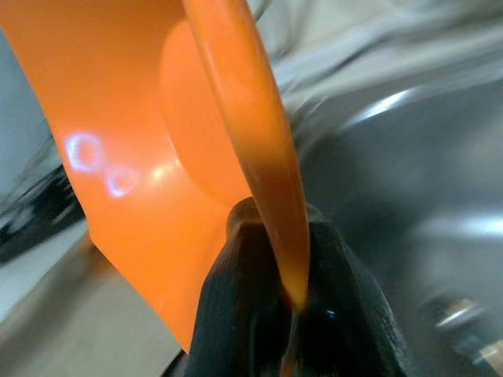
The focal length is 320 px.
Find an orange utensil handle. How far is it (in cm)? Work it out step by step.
Position in the image: (259, 126)
Edge pixels: (237, 155), (291, 136)
Size in pixels = √((291 - 237)² + (155 - 136)²) = 57 px
Real size ≈ 1.0 cm
Depth = focal length × real size / size in pixels = 320 × 1.0 / 57 = 5.6 cm
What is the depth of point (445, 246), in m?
0.332
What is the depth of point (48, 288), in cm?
38.5
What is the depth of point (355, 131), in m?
0.315
